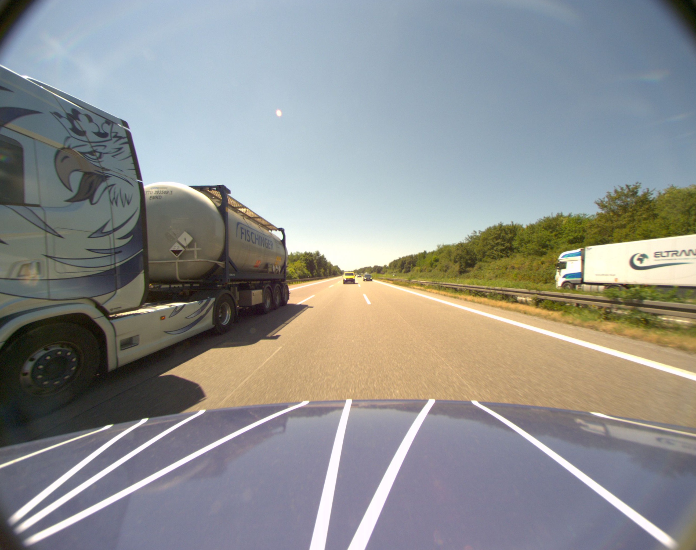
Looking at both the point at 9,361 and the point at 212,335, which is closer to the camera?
the point at 9,361

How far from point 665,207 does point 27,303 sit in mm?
46226

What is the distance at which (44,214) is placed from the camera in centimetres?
281

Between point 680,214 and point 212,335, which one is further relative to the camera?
point 680,214

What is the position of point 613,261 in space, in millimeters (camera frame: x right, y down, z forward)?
(19192, -1154, 17786)

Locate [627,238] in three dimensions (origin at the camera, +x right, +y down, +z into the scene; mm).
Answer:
(31995, -4518, 28082)

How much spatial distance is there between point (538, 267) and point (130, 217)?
4944cm

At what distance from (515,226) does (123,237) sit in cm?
6736

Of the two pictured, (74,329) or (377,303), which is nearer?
(74,329)

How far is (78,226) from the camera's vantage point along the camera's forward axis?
10.2 ft

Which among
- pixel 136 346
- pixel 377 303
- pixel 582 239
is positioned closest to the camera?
pixel 136 346

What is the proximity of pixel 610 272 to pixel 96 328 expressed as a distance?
27.7 meters

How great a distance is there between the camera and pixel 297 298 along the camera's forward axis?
1699cm

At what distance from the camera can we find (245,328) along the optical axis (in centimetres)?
787

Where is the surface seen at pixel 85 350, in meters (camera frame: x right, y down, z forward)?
(-3.42, 0.95, 3.17)

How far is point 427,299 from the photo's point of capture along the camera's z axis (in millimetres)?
15131

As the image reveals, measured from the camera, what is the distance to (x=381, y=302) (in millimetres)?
13682

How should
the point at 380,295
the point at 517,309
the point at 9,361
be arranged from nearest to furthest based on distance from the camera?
the point at 9,361 → the point at 517,309 → the point at 380,295

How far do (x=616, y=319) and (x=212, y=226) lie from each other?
11129 millimetres

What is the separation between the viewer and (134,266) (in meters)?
3.89

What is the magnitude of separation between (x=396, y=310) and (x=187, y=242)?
805 centimetres

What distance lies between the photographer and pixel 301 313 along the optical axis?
10.5 m

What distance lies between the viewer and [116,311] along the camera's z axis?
3552 millimetres
